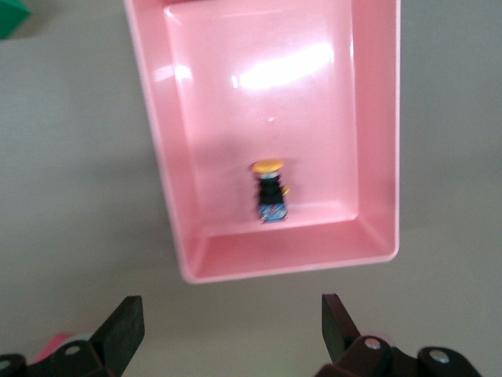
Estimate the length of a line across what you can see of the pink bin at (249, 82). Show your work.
Real size ≈ 24.6 cm
Opposite edges: (154, 141), (398, 141)
Size in the image = 398 − 154 = 244 px
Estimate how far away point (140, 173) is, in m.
0.410
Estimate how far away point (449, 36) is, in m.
0.363
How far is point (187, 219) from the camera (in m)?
0.368
